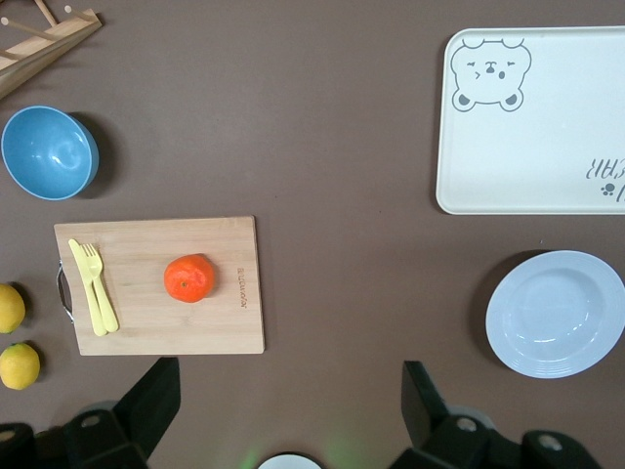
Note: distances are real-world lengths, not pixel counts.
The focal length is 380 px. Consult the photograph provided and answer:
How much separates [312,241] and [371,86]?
25.5 cm

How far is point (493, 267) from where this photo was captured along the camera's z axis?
0.621 meters

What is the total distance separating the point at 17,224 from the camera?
0.634m

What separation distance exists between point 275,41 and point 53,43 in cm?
32.0

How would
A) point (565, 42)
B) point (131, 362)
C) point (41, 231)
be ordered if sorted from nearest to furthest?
point (565, 42), point (41, 231), point (131, 362)

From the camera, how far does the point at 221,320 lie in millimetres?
647

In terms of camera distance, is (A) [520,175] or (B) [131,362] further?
(B) [131,362]

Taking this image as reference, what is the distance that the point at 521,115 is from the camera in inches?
22.16

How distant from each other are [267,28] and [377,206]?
12.29 inches

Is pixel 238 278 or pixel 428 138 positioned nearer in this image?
pixel 428 138

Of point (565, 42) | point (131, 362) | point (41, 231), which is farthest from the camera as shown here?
point (131, 362)

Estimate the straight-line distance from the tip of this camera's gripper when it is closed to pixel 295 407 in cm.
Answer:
58.4

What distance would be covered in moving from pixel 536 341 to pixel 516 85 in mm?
417

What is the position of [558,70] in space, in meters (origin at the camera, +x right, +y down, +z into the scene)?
(0.354, -0.245, 0.547)

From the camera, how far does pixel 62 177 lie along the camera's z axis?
0.596m

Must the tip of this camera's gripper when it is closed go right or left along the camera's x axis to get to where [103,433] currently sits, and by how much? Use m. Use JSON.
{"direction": "left", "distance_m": 0.045}

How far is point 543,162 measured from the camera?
1.893 ft

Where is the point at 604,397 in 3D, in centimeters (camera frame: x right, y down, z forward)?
(51.4, 28.1, 66.7)

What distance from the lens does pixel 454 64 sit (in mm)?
551

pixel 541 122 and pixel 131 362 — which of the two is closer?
pixel 541 122

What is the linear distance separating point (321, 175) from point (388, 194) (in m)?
0.109

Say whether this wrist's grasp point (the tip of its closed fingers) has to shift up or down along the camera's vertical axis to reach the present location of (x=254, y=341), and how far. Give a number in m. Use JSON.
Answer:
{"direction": "down", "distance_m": 0.115}

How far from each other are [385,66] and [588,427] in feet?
2.376

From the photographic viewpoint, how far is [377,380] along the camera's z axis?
2.211 feet

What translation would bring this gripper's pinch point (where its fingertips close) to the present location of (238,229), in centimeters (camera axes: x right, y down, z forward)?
(-11.3, -7.8, 44.3)

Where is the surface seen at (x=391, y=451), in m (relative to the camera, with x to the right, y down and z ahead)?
(0.142, 0.401, 0.707)

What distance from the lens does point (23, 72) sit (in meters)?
0.564
